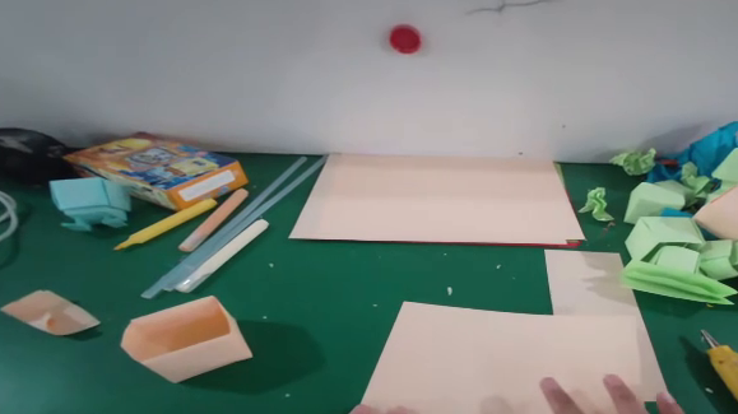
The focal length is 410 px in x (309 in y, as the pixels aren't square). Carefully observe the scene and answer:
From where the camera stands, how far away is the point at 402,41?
43.9 centimetres

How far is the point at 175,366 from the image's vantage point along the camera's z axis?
12.73 inches

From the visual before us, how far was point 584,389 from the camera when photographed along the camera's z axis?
254 mm

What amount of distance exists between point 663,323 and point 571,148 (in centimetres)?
35.5

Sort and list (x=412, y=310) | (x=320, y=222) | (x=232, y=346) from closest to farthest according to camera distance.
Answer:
(x=232, y=346)
(x=412, y=310)
(x=320, y=222)

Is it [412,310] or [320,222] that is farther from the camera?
[320,222]

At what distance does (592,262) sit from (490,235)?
121mm

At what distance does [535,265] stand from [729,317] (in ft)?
0.675

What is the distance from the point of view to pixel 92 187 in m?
0.508

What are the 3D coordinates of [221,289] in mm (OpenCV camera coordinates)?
(-130, 103, 426)

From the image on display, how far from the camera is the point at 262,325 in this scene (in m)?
0.379

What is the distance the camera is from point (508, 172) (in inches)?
21.40

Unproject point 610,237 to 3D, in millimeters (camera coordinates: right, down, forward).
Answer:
(274, 41, 416)

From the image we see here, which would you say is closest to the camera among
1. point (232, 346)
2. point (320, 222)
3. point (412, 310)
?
point (232, 346)

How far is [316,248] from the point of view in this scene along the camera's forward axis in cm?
45.9

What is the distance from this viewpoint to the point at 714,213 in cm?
33.9

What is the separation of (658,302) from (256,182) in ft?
1.643

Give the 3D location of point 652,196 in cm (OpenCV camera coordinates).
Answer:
(31.9, -2.4, 40.7)

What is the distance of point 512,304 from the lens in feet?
1.162

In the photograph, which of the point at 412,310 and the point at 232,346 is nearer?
the point at 232,346

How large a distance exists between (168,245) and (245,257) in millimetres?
79

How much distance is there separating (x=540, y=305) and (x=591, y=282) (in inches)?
2.71
